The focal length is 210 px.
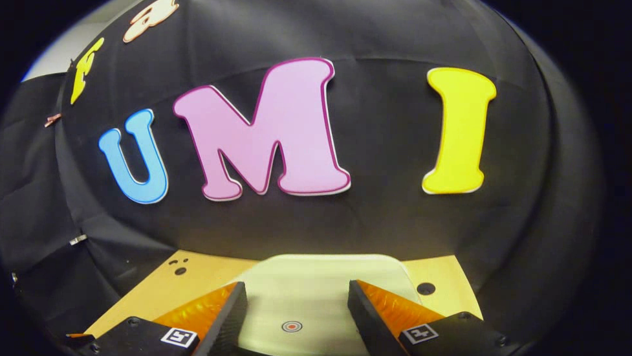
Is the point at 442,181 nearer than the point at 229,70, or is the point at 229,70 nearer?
the point at 229,70

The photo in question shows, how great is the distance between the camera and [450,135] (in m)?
0.33

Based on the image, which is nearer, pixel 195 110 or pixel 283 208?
pixel 195 110

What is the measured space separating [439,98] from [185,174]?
592mm

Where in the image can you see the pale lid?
[326, 288]

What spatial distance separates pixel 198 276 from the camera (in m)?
0.59

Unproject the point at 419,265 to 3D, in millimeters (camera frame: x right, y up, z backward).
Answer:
(334, -295, -539)

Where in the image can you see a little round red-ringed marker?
(292, 326)

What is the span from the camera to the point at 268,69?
12.68 inches

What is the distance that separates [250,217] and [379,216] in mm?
312

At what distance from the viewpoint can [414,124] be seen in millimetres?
336

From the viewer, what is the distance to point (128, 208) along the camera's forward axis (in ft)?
1.82

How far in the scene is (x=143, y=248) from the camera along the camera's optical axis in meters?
0.68

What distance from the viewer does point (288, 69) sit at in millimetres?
317

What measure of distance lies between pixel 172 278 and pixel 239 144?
675 mm

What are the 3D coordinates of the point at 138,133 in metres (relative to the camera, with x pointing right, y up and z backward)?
(-0.474, 0.156, -0.398)

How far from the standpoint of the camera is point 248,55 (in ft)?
1.02

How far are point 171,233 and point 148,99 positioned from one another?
54.8 cm

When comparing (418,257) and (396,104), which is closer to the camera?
(396,104)
